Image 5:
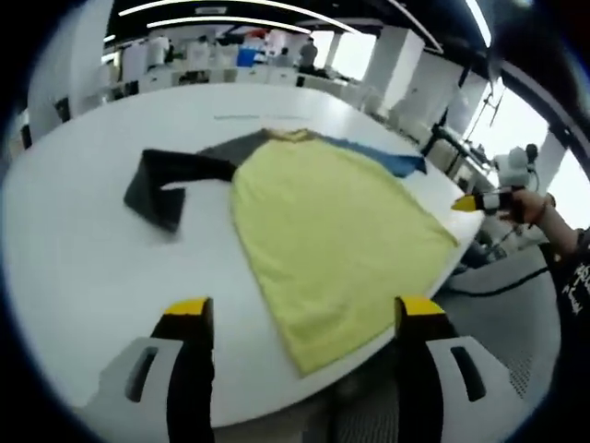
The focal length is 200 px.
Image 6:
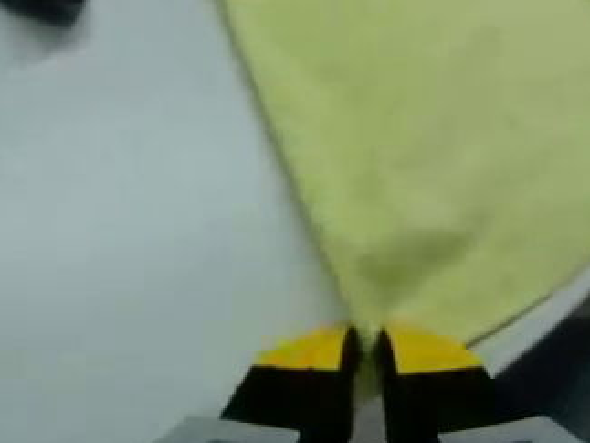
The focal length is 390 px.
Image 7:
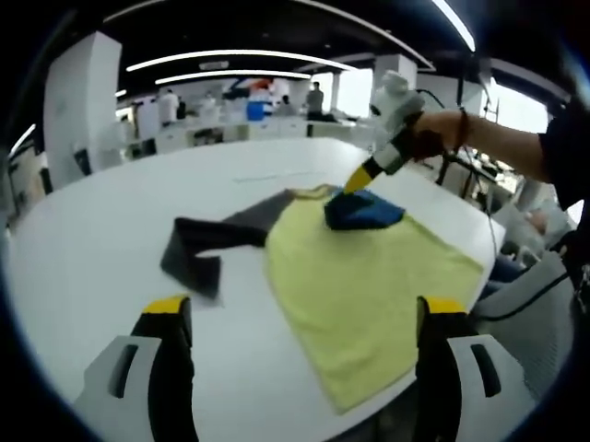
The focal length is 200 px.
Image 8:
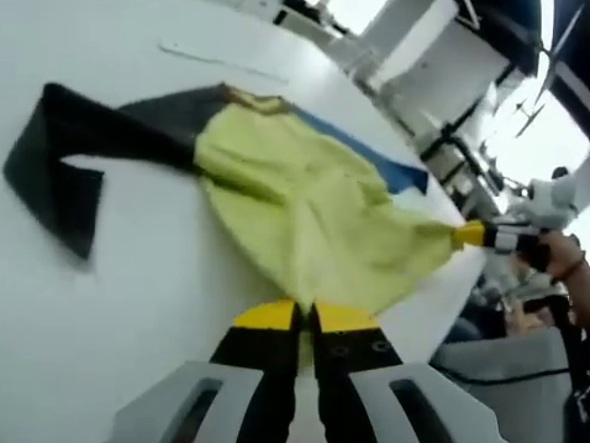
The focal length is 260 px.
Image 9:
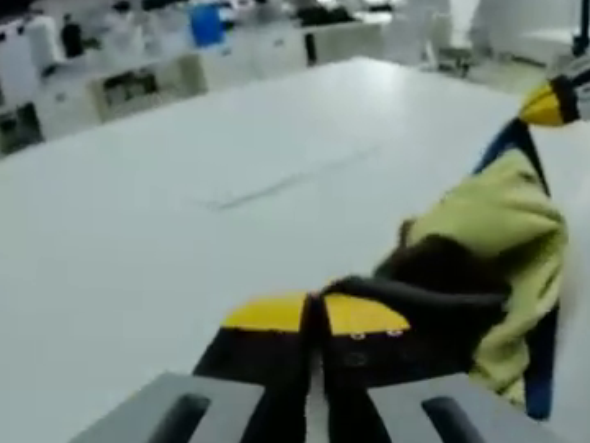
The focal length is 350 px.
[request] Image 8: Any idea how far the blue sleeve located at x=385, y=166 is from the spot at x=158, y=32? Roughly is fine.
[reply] About 55 cm.
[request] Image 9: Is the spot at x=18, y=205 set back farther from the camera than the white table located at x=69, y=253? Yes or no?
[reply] Yes
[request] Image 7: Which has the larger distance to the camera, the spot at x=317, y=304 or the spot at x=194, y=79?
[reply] The farther one is the spot at x=194, y=79.
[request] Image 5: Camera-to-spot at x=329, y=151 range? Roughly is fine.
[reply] It's 42 cm away.
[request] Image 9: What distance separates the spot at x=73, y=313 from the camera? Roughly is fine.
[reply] Maybe 32 cm.
